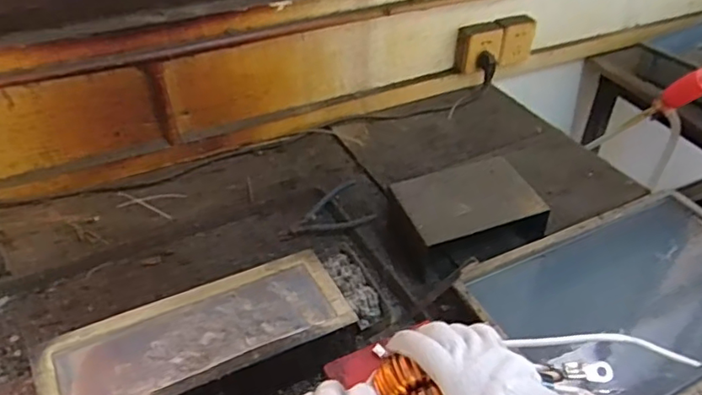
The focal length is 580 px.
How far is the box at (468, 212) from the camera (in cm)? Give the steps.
Endpoints: (400, 247), (536, 190)
Real span ≈ 23.0 cm
Apparent span = √((536 − 400)² + (247 − 190)²) = 147 px
Distance from the camera = focal length × real span ÷ apparent span = 580 × 23.0 ÷ 147 = 90.7 cm
